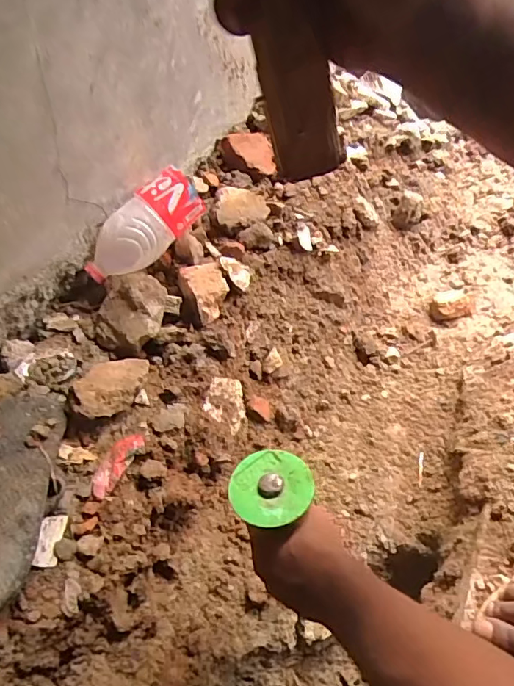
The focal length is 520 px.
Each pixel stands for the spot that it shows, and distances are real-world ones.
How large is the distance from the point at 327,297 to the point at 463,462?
377 millimetres

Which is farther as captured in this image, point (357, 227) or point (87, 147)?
point (357, 227)

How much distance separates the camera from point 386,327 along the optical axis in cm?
101.5

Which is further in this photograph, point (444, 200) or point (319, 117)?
point (444, 200)

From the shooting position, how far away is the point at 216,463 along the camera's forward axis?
0.70 metres

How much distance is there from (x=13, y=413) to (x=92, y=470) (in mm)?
117

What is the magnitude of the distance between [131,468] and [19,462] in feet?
0.40

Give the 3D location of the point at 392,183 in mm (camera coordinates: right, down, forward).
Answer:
(320, -378, 1231)

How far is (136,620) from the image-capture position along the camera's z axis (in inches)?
21.76

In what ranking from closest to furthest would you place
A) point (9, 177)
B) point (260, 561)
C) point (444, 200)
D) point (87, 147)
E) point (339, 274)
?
point (260, 561) < point (9, 177) < point (87, 147) < point (339, 274) < point (444, 200)

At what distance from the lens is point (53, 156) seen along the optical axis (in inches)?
25.51

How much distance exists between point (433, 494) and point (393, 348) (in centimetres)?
29.7

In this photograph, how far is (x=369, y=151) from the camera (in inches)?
49.91

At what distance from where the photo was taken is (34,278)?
2.277ft

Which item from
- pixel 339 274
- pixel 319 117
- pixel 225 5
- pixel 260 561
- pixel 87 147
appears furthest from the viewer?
pixel 339 274

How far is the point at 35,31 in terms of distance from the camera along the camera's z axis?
0.58 meters

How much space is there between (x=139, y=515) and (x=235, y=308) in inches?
14.05

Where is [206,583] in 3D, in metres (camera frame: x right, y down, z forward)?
(-0.061, 0.292, 0.632)

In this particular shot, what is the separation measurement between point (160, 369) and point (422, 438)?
40.3cm

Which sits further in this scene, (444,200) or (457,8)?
(444,200)

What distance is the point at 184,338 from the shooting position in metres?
0.75

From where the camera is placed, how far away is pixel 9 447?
1.899ft

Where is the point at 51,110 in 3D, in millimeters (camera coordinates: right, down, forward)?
(-249, -282, 632)
